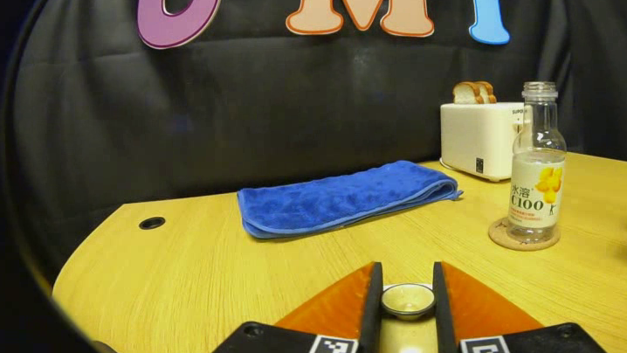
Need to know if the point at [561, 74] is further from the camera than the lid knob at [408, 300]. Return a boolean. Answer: True
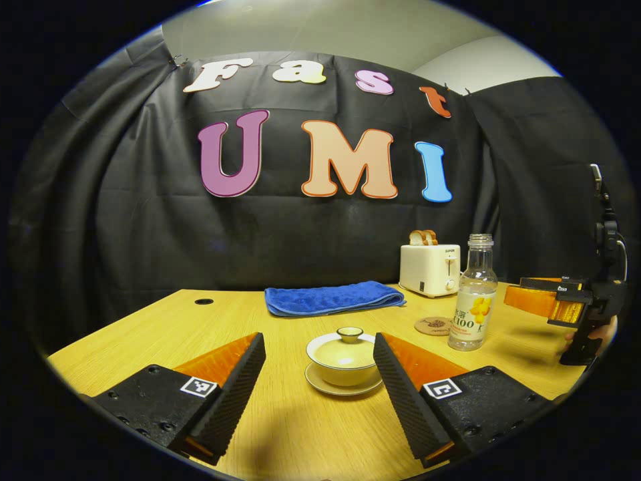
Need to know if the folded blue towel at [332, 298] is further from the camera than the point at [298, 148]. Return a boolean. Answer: False
